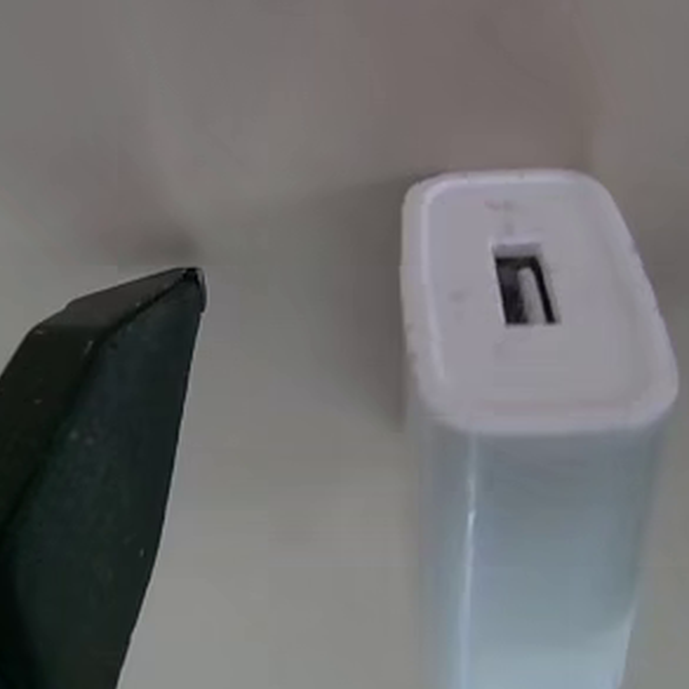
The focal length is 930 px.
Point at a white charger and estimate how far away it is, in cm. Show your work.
Location: (542, 358)
Endpoints: (416, 447), (660, 437)
Apparent size = √((660 − 416)² + (447 − 437)²) = 244 px
Actual size ≈ 2.2 cm
Depth = focal length × actual size ÷ apparent size = 930 × 2.2 ÷ 244 = 8.4 cm
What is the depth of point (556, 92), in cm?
10.0
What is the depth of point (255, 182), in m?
0.10
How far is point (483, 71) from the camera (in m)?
0.10
